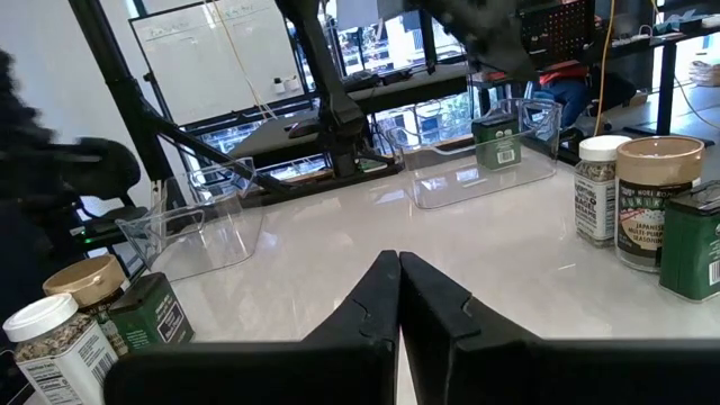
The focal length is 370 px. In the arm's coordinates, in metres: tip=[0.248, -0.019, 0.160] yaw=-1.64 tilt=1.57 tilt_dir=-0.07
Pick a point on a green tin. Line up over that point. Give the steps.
Green tin: at (691, 242)
Where the gripper would land: below the picture
Gap right in the picture ≈ 0.217 m
Gap up in the picture ≈ 0.148 m
Picture right, in the arm's axes = (cos(yaw), sin(yaw)) = (cos(-1.64), sin(-1.64)) = (-0.069, -0.998)
Picture up, in the arm's axes = (-sin(yaw), cos(yaw)) = (0.998, -0.069)
Move = gap right × picture right + gap up × picture up = 0.217 × (-0.069, -0.998) + 0.148 × (0.998, -0.069) = (0.133, -0.227) m
Goal = tip + move = (0.248, -0.019) + (0.133, -0.227) = (0.381, -0.246) m
Distance to move = √(0.133² + (-0.227)²) = 0.263 m
Lined up before moving (within 0.02 m)? 0.263 ≥ 0.02, so no
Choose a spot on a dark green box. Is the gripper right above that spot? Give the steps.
Dark green box: at (149, 316)
Where the gripper would land: below the picture
Gap right in the picture ≈ -0.228 m
Gap up in the picture ≈ 0.169 m
Picture right, in the arm's axes = (cos(yaw), sin(yaw)) = (cos(-1.64), sin(-1.64)) = (-0.069, -0.998)
Picture up, in the arm's axes = (-sin(yaw), cos(yaw)) = (0.998, -0.069)
Move = gap right × picture right + gap up × picture up = -0.228 × (-0.069, -0.998) + 0.169 × (0.998, -0.069) = (0.184, 0.216) m
Goal = tip + move = (0.248, -0.019) + (0.184, 0.216) = (0.432, 0.197) m
Distance to move = √(0.184² + 0.216²) = 0.284 m
Lined up (within 0.02 m)? 0.284 ≥ 0.02, so no
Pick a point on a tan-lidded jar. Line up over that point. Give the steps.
Tan-lidded jar: at (658, 159)
Where the gripper would land: below the picture
Gap right in the picture ≈ 0.216 m
Gap up in the picture ≈ 0.185 m
Picture right, in the arm's axes = (cos(yaw), sin(yaw)) = (cos(-1.64), sin(-1.64)) = (-0.069, -0.998)
Picture up, in the arm's axes = (-sin(yaw), cos(yaw)) = (0.998, -0.069)
Move = gap right × picture right + gap up × picture up = 0.216 × (-0.069, -0.998) + 0.185 × (0.998, -0.069) = (0.170, -0.228) m
Goal = tip + move = (0.248, -0.019) + (0.170, -0.228) = (0.418, -0.247) m
Distance to move = √(0.170² + (-0.228)²) = 0.284 m
Lined up before moving (within 0.02 m)? 0.284 ≥ 0.02, so no
